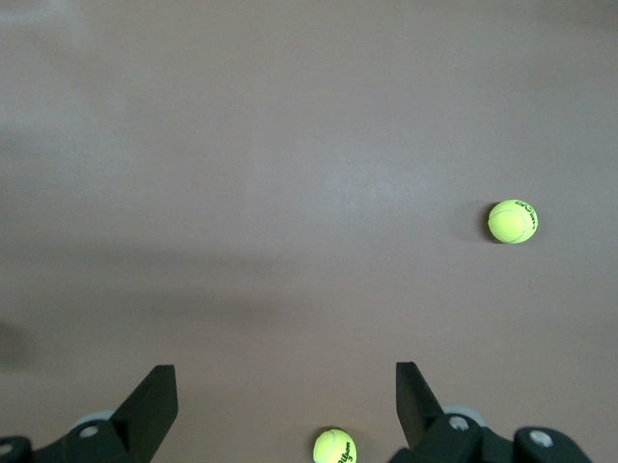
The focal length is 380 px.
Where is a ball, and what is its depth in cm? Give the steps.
Position in the image: (514, 219)
Endpoints: (513, 200), (513, 243)
Span in pixels = 243 - 200 = 43 px
True span: about 6.4 cm
Distance from the camera = focal length * true span / span in pixels = 380 * 6.4 / 43 = 56.6 cm
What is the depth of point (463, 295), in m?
0.597
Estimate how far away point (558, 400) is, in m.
0.610
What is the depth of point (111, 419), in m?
0.113
